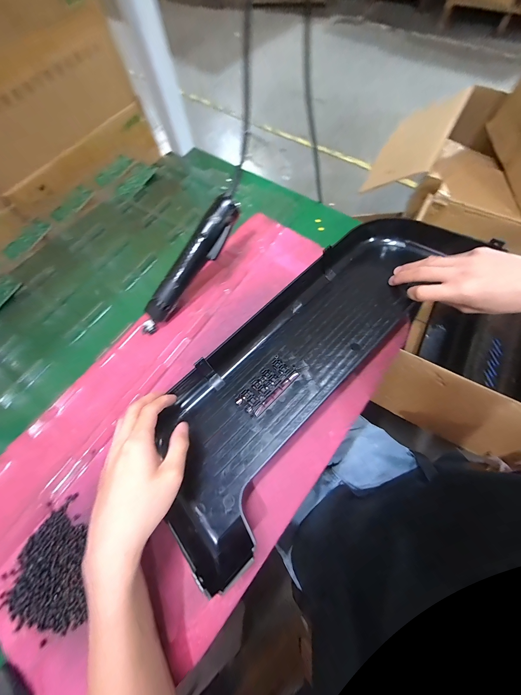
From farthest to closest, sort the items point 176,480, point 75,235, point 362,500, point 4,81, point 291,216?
point 4,81 → point 75,235 → point 291,216 → point 362,500 → point 176,480

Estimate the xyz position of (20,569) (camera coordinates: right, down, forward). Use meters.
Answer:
(-0.264, 0.245, 0.280)

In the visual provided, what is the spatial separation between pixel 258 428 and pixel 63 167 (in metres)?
0.980

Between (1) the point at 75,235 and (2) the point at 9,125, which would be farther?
(2) the point at 9,125

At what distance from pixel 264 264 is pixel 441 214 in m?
0.745

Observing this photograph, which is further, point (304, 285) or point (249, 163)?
point (249, 163)

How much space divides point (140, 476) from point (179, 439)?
0.173 ft

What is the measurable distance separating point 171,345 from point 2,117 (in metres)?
0.786

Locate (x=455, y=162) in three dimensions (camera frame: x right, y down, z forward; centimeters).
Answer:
(64.1, -60.7, 83.6)

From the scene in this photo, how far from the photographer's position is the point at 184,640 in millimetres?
252

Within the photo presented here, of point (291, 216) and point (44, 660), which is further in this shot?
point (291, 216)

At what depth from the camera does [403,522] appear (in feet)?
1.066

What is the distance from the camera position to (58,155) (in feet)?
2.432

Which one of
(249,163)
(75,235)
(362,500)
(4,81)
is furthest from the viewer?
(249,163)

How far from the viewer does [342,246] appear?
403 mm

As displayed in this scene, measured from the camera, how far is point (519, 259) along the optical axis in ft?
0.934

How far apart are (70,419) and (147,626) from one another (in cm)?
25.3

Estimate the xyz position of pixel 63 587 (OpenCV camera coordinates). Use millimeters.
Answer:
(-206, 251, 266)

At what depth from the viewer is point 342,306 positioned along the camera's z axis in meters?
0.376

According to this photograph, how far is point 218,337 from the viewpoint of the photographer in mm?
378

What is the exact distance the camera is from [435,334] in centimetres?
82.9

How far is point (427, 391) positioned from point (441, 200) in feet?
1.973

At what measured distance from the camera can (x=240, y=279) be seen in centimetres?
41.2
